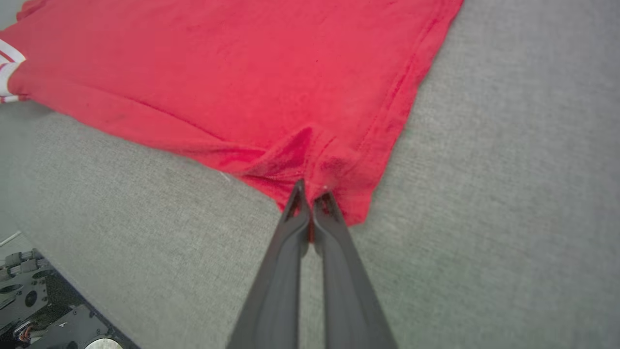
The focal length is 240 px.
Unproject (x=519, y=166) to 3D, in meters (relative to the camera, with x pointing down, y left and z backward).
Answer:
(-0.003, -0.115, -0.125)

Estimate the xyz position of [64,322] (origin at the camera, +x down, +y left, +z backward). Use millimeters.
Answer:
(248, 400, -358)

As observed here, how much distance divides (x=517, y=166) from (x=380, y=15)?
133 millimetres

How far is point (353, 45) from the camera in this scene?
163 mm

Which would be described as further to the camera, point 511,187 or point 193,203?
point 193,203

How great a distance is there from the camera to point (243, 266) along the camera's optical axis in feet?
0.434

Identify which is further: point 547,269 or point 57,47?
point 57,47

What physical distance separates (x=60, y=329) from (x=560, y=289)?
2.014ft

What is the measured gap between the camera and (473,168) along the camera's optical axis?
0.419ft

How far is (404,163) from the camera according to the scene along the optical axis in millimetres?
133

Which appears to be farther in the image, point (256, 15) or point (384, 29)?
point (256, 15)

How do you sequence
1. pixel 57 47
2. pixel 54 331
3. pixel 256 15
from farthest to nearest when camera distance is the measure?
1. pixel 54 331
2. pixel 57 47
3. pixel 256 15

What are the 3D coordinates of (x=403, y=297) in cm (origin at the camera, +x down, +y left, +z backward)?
(6.2, -4.7, -11.5)

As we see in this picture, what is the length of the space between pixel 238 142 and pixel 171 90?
0.076 meters

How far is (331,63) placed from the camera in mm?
161

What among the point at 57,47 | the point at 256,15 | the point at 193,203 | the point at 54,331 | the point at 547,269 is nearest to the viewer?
the point at 547,269

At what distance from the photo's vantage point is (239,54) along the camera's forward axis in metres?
0.176

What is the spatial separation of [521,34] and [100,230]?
324mm

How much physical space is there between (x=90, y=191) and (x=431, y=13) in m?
0.277

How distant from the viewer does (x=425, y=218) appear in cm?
12.3

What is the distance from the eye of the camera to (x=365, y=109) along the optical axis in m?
0.145

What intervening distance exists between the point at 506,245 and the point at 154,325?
204 millimetres

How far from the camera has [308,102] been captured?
153 mm
